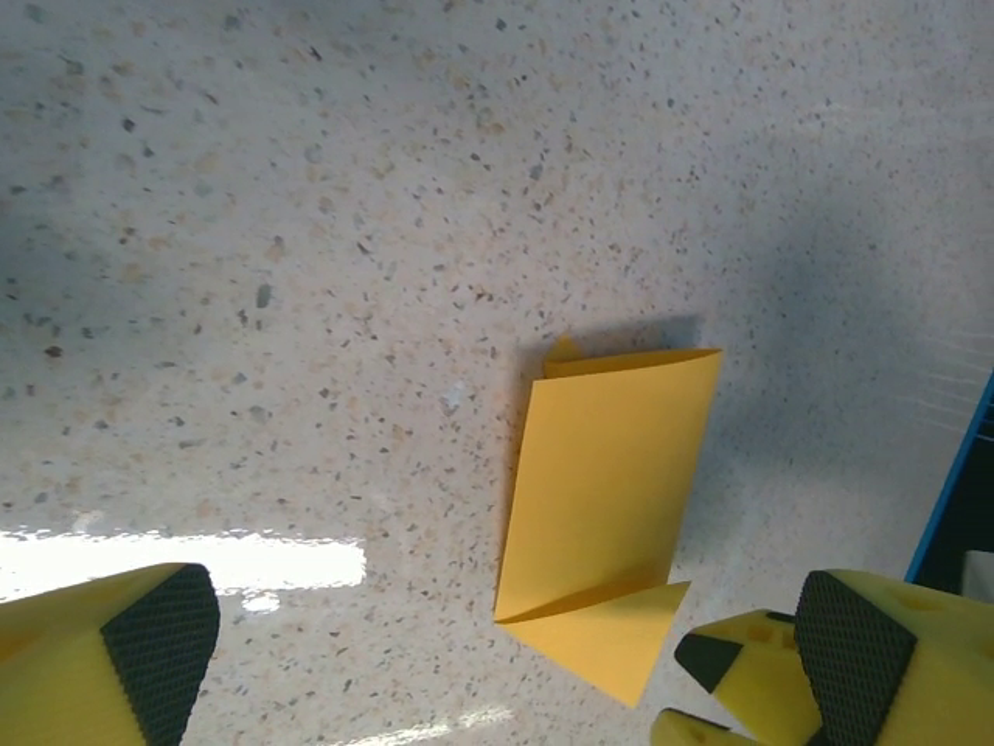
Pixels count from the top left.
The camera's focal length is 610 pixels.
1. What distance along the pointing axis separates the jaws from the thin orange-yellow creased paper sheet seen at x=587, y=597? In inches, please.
4.3 inches
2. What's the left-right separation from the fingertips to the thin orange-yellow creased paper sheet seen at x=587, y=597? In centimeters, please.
right 3.4 centimeters
